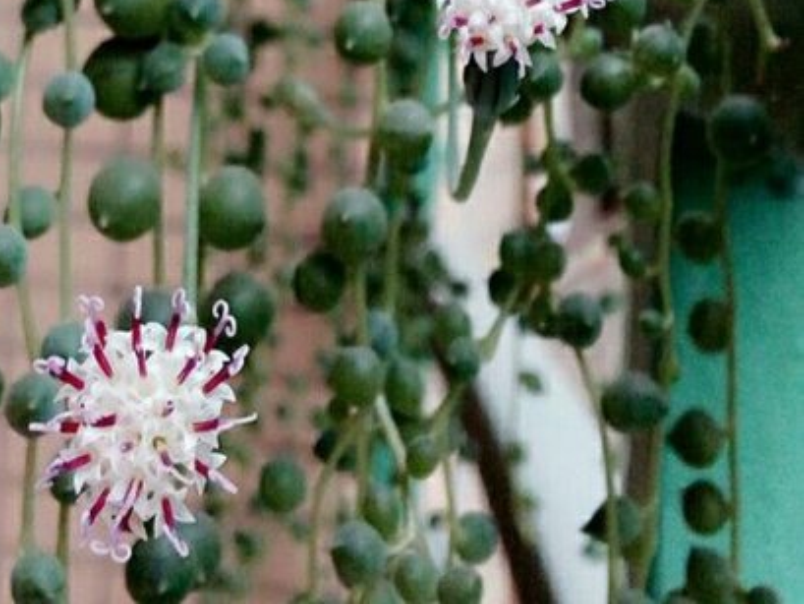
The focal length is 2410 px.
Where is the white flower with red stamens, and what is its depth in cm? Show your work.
Position in the image: (142, 422)
Opposite edges: (113, 557), (179, 290)
Span in the image = √((179 - 113)² + (557 - 290)²) = 275 px
True span ≈ 1.8 cm
Depth = focal length × true span / span in the image = 2410 × 1.8 / 275 = 15.8 cm
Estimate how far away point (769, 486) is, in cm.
22.4
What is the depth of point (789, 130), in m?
0.208
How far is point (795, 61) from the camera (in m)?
0.209
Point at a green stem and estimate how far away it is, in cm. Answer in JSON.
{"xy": [667, 292], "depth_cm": 19.9}
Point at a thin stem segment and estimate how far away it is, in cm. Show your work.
Position in the image: (732, 362)
Opposite edges: (720, 162), (736, 575)
Span in the image = √((736 - 720)² + (575 - 162)²) = 413 px
True span ≈ 3.4 cm
Depth = focal length × true span / span in the image = 2410 × 3.4 / 413 = 19.8 cm
